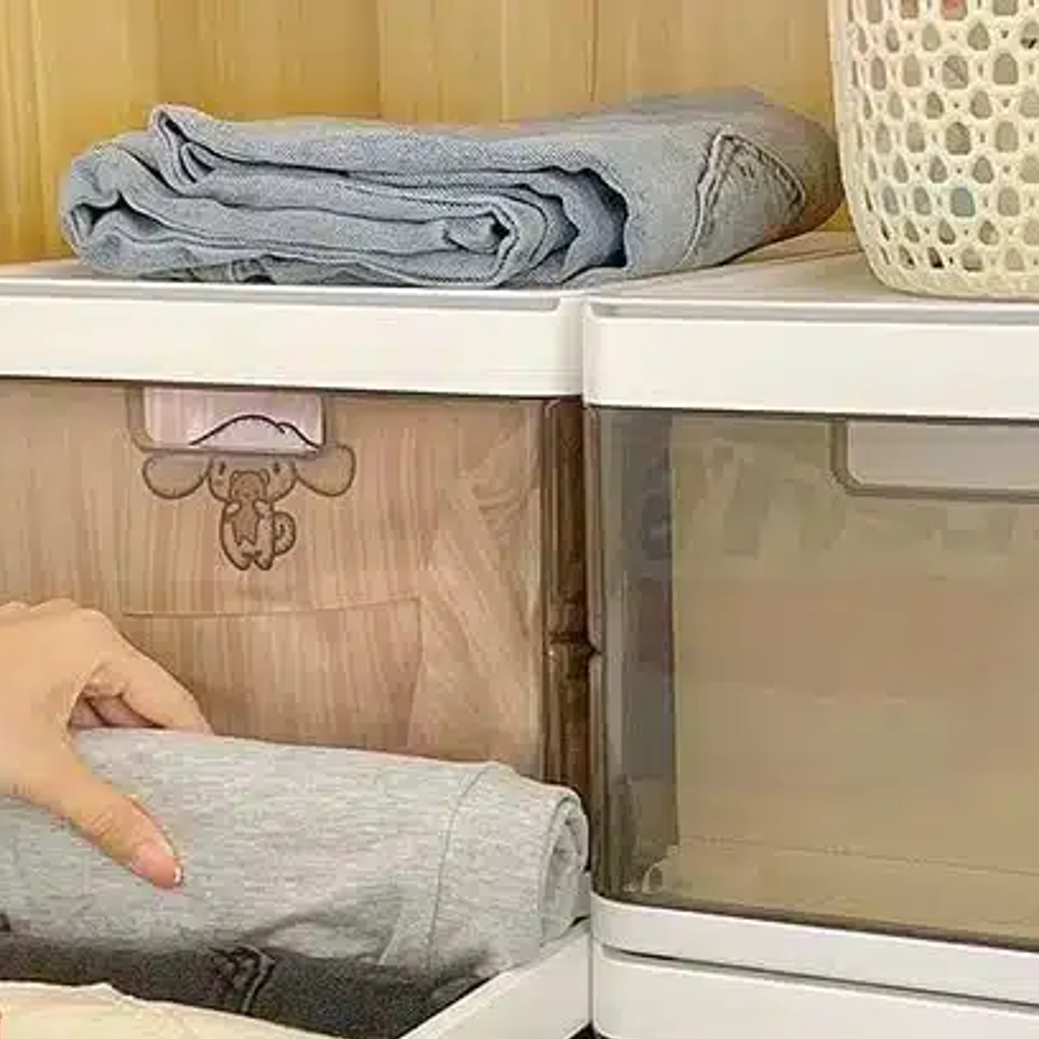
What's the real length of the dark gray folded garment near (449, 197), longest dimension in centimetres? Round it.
Approx. 30 centimetres
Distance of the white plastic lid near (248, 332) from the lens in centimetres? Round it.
Approx. 156 centimetres
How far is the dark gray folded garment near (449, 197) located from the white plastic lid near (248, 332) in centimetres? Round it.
Approx. 9 centimetres
